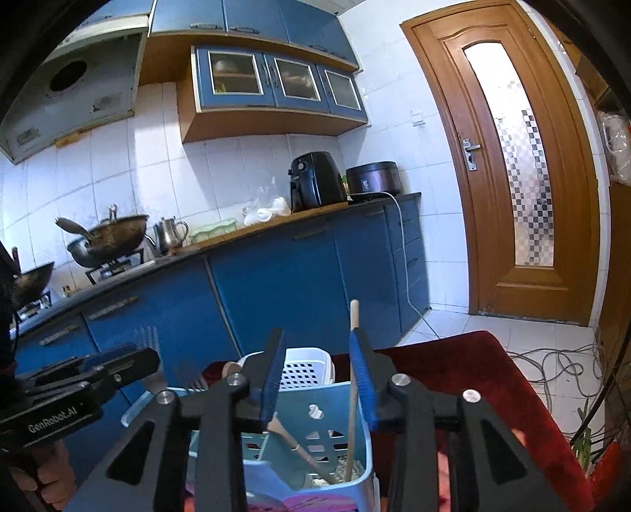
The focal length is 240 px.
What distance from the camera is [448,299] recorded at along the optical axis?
1417mm

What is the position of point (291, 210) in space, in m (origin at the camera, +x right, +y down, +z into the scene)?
(-0.117, -0.295, 1.100)

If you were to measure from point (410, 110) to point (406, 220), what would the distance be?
0.702 meters

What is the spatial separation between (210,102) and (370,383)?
1.057 metres

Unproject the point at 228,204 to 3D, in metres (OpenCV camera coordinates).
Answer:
(-0.444, -0.344, 1.128)

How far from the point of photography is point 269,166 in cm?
126.2

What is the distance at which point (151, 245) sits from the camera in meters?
0.867

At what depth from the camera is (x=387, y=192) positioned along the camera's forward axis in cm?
124.9

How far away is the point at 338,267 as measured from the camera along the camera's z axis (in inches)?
36.38

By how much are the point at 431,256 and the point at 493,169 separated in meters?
0.685

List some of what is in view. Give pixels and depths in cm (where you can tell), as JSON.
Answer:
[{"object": "wooden chopstick", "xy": [352, 394]}, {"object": "leaning wooden utensil", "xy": [300, 449], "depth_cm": 14.4}, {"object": "light blue utensil caddy", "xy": [335, 441], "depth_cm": 16.0}, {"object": "white perforated basket", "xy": [304, 370], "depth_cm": 30.3}]

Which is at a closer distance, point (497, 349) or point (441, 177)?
point (497, 349)

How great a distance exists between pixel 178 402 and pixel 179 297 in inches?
22.65

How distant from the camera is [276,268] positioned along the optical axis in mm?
743

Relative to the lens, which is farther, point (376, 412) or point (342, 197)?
point (342, 197)

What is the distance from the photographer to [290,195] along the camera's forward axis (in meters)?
1.080

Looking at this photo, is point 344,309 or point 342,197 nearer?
point 344,309

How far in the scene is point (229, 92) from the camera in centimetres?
76.0
